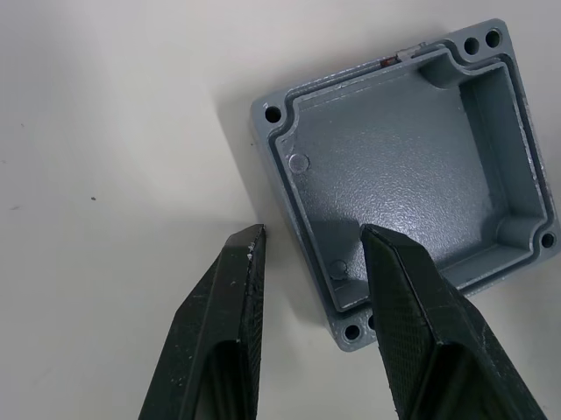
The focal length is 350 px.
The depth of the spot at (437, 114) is 102 mm.
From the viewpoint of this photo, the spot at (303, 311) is 101 mm away.
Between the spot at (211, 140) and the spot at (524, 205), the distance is 96 mm.
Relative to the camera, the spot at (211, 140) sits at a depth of 97 mm.
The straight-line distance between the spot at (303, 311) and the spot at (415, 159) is 56 mm.
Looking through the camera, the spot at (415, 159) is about 102 mm away.
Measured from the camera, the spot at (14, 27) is 86 mm away.
